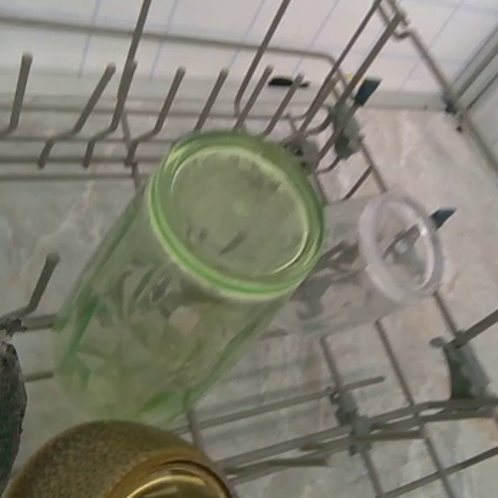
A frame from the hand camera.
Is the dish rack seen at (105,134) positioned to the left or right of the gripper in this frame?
left
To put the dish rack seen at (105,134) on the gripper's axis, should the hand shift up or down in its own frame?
down
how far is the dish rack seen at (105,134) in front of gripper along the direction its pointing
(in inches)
12.3 in
